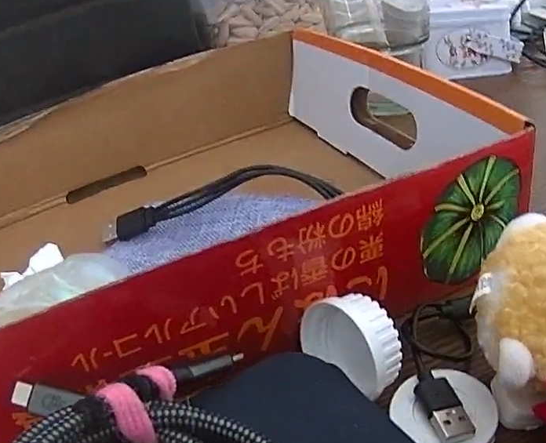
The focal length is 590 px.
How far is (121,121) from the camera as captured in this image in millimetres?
387

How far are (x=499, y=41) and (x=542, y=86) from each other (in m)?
0.053

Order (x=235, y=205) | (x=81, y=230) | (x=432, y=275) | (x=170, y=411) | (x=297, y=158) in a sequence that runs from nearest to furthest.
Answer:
(x=170, y=411), (x=432, y=275), (x=235, y=205), (x=81, y=230), (x=297, y=158)

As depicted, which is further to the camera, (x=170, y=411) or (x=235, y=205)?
(x=235, y=205)

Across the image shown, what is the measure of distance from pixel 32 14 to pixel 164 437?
332mm

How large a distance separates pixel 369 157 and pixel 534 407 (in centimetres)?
21.6

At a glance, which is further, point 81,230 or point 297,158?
point 297,158

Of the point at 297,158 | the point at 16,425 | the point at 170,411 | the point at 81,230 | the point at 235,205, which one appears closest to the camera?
the point at 170,411

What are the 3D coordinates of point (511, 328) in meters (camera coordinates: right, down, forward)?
(0.076, 0.030, 0.172)

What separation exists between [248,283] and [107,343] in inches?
2.06

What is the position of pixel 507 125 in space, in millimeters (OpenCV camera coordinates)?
(106, -46, 248)

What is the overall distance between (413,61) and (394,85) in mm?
114

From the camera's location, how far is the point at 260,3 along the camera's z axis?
0.431 meters

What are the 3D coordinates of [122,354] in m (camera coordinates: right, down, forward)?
(-0.051, 0.045, 0.192)

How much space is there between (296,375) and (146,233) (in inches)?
6.35

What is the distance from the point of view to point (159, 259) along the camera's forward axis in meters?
0.301

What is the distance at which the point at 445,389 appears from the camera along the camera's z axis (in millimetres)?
195

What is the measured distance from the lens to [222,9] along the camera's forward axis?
16.70 inches

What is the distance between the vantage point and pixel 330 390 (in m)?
0.185

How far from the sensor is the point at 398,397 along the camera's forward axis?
0.201 meters

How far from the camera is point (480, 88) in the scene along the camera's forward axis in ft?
1.537

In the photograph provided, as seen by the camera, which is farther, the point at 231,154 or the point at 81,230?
the point at 231,154

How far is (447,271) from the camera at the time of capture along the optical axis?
249 millimetres
